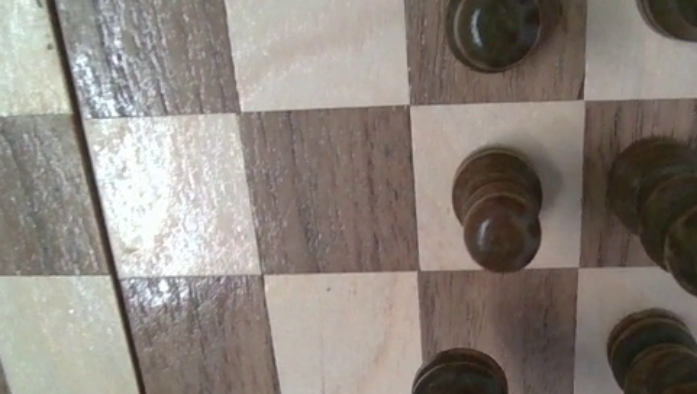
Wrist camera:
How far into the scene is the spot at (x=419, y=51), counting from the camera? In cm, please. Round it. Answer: 10 cm
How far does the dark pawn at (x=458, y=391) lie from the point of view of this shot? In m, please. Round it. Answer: 0.10 m
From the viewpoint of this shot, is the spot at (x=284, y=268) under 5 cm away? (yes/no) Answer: no
